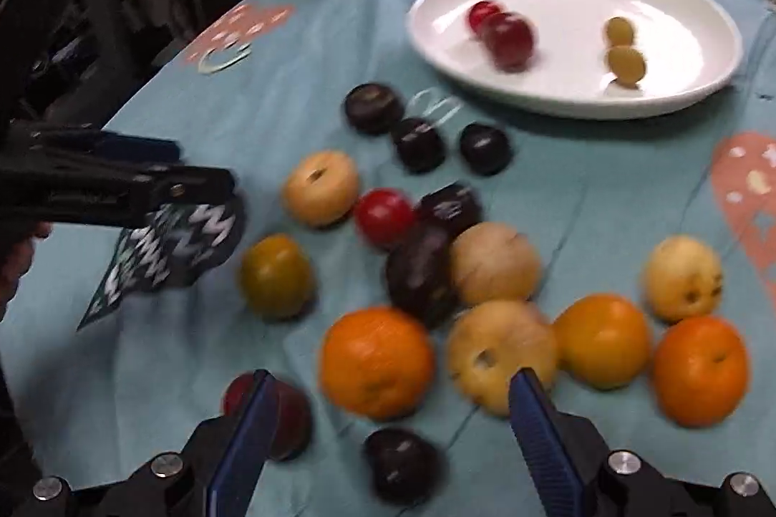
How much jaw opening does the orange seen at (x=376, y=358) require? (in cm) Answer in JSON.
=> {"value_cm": 4.6}
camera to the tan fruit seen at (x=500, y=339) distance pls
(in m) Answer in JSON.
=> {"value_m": 0.161}
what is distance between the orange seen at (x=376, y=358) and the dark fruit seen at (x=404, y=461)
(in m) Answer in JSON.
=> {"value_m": 0.041}
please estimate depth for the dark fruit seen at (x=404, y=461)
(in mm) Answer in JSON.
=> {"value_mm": 154}
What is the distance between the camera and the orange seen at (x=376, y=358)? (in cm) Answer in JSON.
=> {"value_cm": 16.3}
